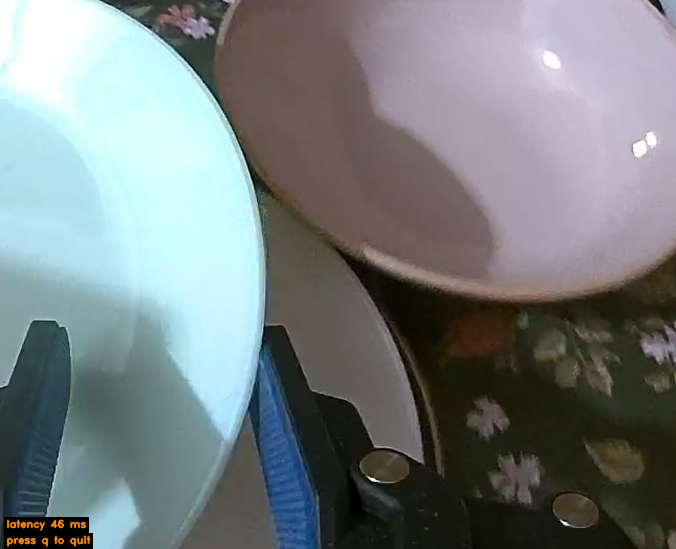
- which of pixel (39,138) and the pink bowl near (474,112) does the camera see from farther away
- the pink bowl near (474,112)
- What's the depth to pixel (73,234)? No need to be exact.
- 14 cm
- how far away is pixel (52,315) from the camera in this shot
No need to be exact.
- 13 cm
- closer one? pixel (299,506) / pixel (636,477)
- pixel (299,506)
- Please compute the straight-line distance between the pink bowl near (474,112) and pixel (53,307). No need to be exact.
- 16 cm
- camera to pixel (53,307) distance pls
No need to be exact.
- 13 cm
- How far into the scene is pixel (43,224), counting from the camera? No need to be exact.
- 14 cm
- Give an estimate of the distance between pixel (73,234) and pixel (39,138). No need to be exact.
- 3 cm
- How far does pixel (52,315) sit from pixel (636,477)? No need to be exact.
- 16 cm
